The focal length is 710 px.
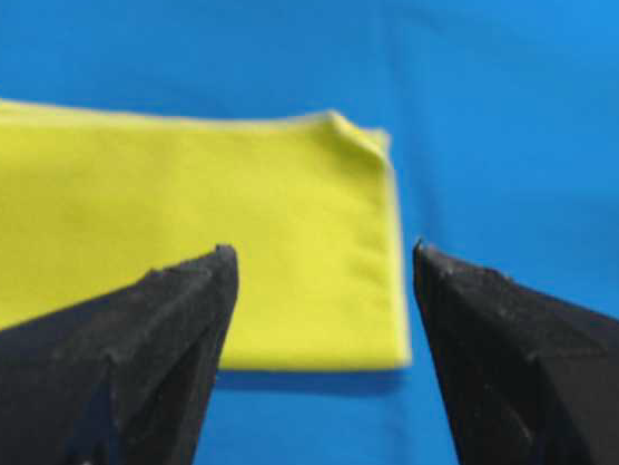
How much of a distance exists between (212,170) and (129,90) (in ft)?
0.284

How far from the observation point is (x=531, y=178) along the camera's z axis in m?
0.404

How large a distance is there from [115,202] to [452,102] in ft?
0.688

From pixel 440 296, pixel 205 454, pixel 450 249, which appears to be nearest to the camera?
pixel 440 296

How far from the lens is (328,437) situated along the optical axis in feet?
1.037

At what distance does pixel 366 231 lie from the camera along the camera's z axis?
0.370 meters

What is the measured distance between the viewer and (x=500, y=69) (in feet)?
1.480

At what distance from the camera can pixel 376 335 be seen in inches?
13.27

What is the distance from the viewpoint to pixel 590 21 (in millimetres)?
481

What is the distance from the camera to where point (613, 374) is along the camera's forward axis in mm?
78

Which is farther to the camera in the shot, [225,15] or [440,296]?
[225,15]

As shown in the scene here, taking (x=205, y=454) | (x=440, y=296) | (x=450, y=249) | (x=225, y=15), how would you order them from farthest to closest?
1. (x=225, y=15)
2. (x=450, y=249)
3. (x=205, y=454)
4. (x=440, y=296)

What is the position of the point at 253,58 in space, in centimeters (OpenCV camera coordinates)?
(-3.5, -10.9, 44.4)

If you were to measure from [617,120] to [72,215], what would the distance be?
1.059 ft

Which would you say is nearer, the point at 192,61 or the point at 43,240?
the point at 43,240

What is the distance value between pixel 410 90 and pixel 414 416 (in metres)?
0.205

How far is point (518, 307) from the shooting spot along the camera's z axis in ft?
0.335

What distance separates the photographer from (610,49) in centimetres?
46.7

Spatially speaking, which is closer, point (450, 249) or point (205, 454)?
point (205, 454)

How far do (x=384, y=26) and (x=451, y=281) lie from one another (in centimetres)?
37.4

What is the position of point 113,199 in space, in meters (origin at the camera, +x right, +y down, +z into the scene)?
(-0.101, -0.017, 0.363)

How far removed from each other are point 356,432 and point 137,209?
0.155 m

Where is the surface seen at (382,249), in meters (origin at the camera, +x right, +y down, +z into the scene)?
(0.038, 0.009, 0.365)
